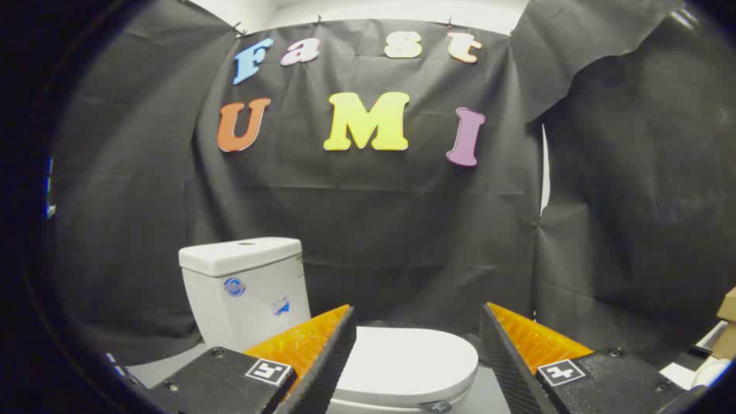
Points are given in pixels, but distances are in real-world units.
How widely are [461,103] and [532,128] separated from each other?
1.228ft

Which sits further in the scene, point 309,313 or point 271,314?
point 309,313

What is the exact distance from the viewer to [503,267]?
104.2 cm

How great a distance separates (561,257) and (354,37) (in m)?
1.683

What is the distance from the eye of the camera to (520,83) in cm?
96.9

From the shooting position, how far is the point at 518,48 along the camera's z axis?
0.912 metres

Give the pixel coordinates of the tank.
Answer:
(244, 288)

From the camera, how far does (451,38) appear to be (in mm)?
1050

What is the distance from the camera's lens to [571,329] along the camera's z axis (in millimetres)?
604

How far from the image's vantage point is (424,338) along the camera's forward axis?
1.934 feet

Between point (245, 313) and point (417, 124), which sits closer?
point (245, 313)

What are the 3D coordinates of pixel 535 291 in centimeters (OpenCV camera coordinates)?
(76.4, 47.0, 92.4)

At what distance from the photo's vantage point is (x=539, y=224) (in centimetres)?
95.8

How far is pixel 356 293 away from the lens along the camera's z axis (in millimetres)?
1186

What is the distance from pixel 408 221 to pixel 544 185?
0.670 metres

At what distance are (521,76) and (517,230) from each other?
0.927m

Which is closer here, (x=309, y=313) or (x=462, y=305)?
(x=309, y=313)

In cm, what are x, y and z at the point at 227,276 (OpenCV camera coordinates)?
(-27.6, 14.4, 40.3)

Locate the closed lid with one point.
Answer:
(408, 362)
